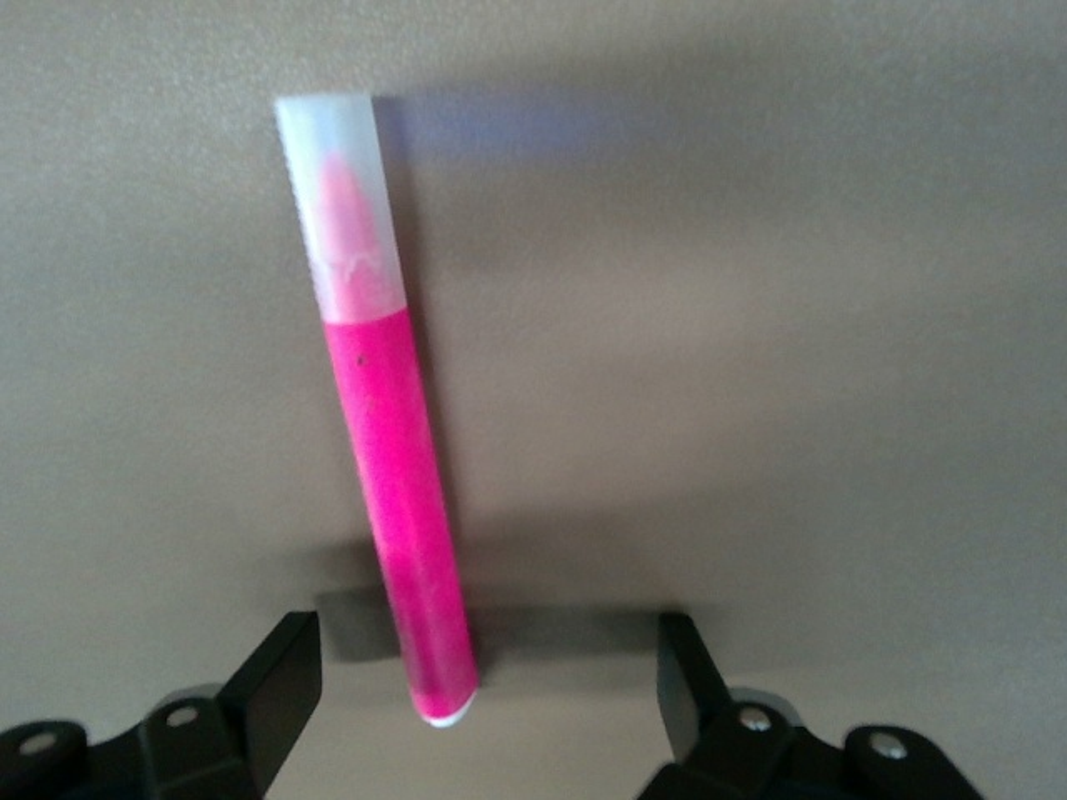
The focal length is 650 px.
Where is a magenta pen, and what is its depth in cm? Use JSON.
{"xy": [327, 129], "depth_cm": 10.5}
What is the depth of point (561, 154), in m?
0.108
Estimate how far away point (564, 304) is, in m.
0.118
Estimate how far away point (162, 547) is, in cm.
14.6
